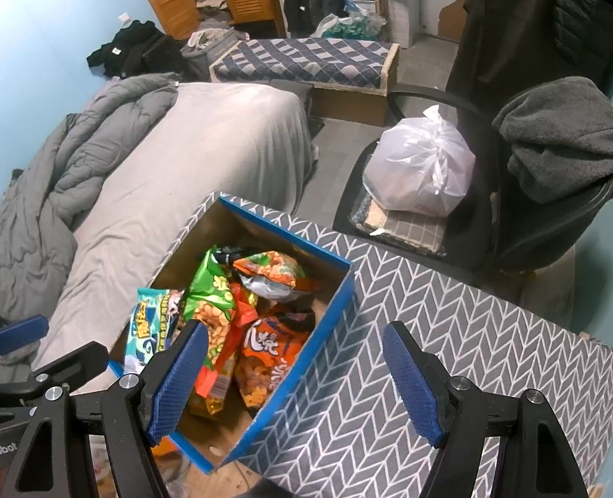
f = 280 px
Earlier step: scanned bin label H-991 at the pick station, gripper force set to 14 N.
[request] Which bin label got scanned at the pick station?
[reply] The scanned bin label was H-991.
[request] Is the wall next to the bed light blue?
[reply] Yes, it's light blue.
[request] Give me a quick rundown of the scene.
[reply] It's a bedroom seen from above, with an unmade bed on the left and a black chair on the right. In front is a patterned surface with an open blue-edged box of colorful snack packets on it. More clothes and household items are piled towards the back of the room.
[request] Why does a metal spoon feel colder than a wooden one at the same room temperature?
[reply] Metal conducts heat away from your hand faster than wood does.
[request] In terms of depth, which comes first from the camera: the point at x=377, y=27 or the point at x=225, y=217? Tell me briefly.
[reply] It's the point at x=225, y=217.
[request] Depth-wise, which is further back, the black office chair located at x=533, y=213 or the knotted white plastic bag located at x=418, y=167? Tell me briefly.
[reply] The knotted white plastic bag lies farther out.
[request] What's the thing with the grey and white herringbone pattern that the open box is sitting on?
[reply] It's a table or similar flat surface with a patterned covering.
